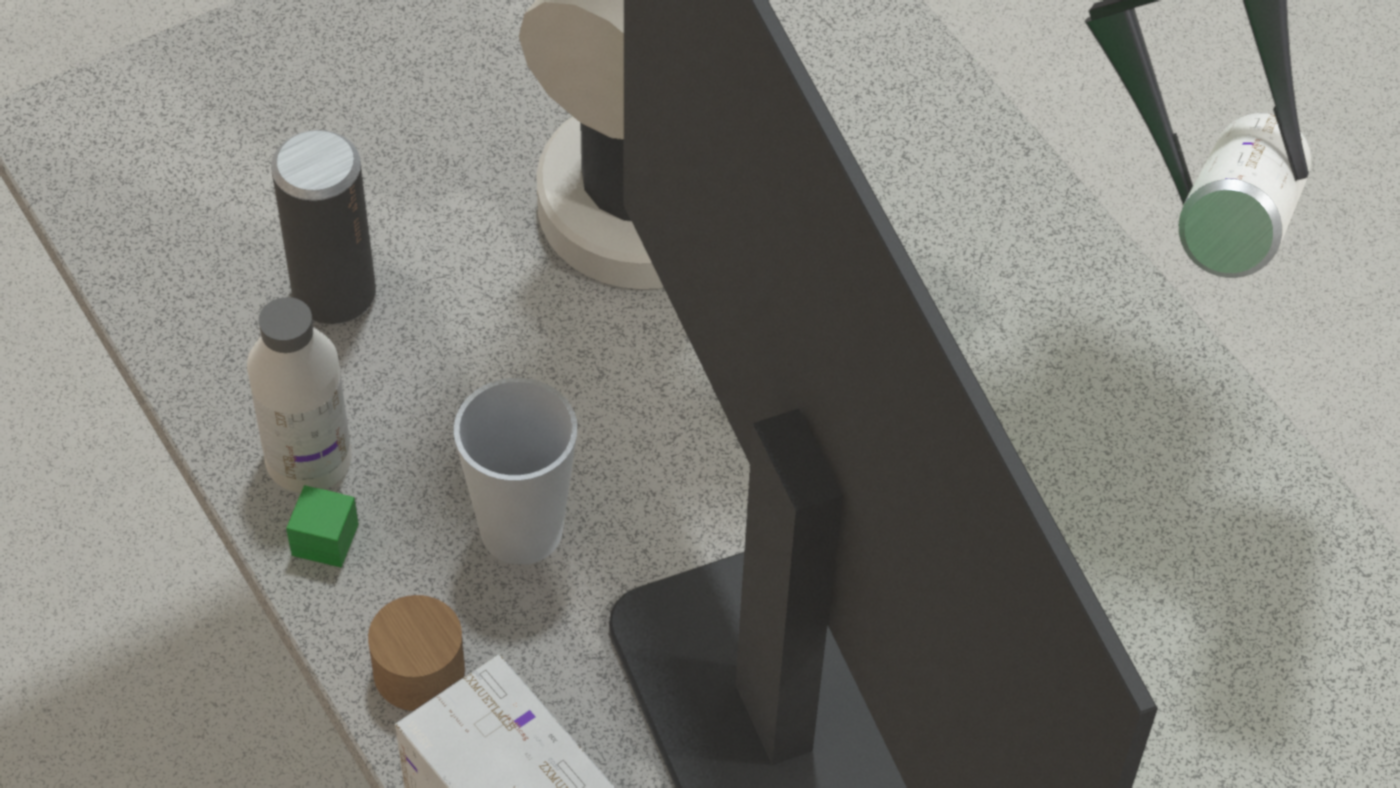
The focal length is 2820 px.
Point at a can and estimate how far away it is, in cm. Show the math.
Position in the image: (324, 225)
Edges: (282, 233), (367, 221)
Size in pixels = sqrt((367 - 282)^2 + (233 - 221)^2) = 86 px
Real size ≈ 5.1 cm
Depth = focal length * real size / size in pixels = 2820 * 5.1 / 86 = 167.2 cm
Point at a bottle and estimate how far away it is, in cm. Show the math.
Position in the image: (298, 399)
Edges: (253, 401), (341, 387)
Size in pixels = sqrt((341 - 253)^2 + (401 - 387)^2) = 89 px
Real size ≈ 5.1 cm
Depth = focal length * real size / size in pixels = 2820 * 5.1 / 89 = 161.6 cm
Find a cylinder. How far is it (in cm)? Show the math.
Position in the image: (415, 650)
Edges: (408, 596), (425, 703)
Size in pixels = sqrt((425 - 408)^2 + (703 - 596)^2) = 108 px
Real size ≈ 6.1 cm
Depth = focal length * real size / size in pixels = 2820 * 6.1 / 108 = 159.3 cm
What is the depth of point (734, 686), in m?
1.623
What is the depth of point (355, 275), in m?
1.738
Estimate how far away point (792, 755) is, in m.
1.595
